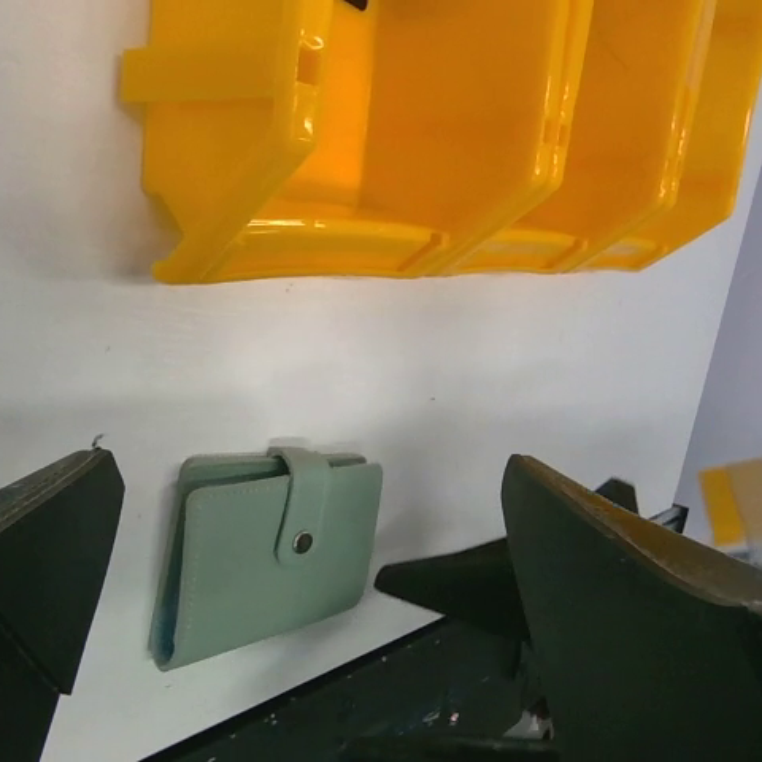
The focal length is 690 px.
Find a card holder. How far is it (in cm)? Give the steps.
Position in the image: (277, 511)
Opposite edges: (255, 639), (281, 447)
Size in the image = √((281 − 255)² + (639 − 447)²) = 194 px
Real size ≈ 8.0 cm
Distance from the camera = focal length × real size ÷ size in the image = 690 × 8.0 ÷ 194 = 28.5 cm
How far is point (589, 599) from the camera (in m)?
0.10
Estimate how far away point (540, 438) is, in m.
0.47
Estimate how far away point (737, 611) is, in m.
0.07
